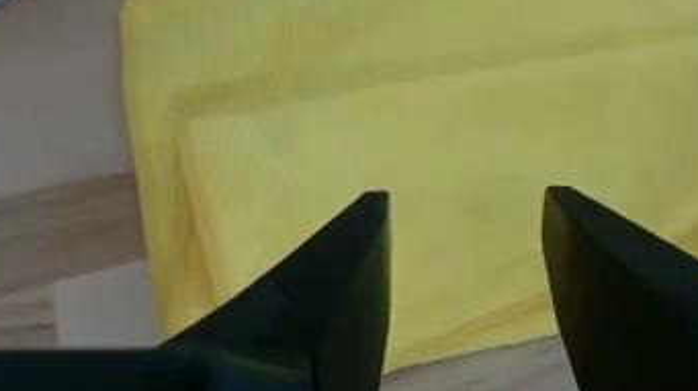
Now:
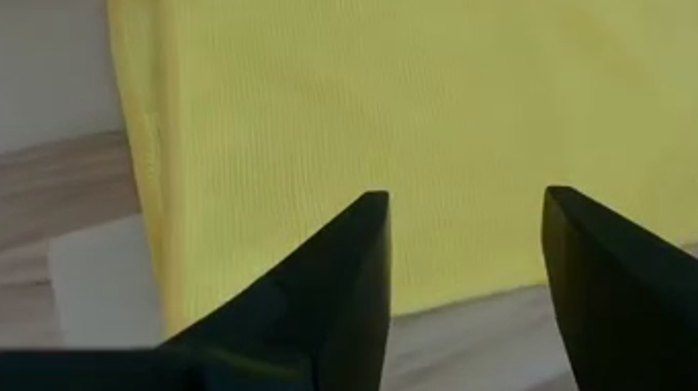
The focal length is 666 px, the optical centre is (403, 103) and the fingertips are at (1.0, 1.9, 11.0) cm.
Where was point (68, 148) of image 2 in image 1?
[78, 191]
